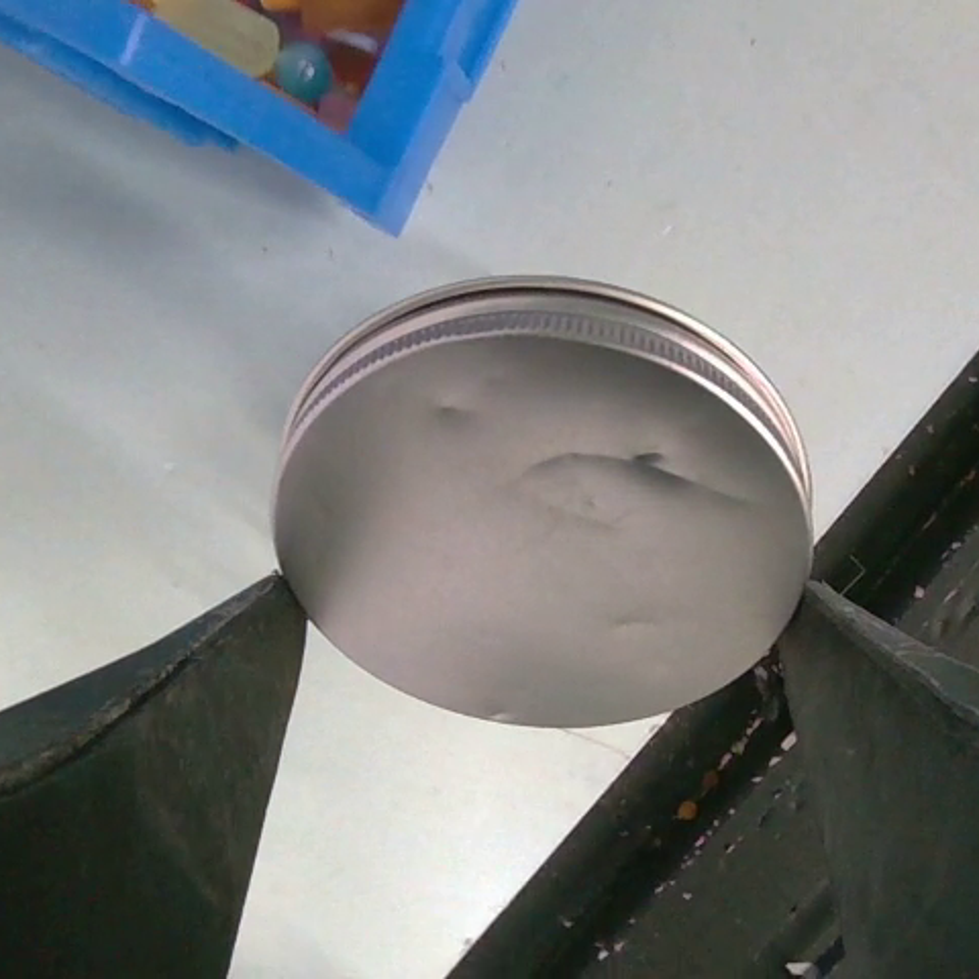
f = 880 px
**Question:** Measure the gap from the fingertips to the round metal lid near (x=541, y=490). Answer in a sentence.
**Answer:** Distance is 3.1 cm.

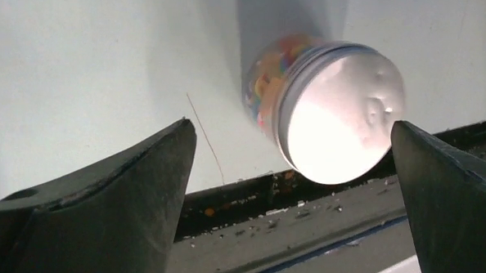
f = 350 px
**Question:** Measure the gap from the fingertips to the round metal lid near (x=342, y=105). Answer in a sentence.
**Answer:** Distance is 5.4 cm.

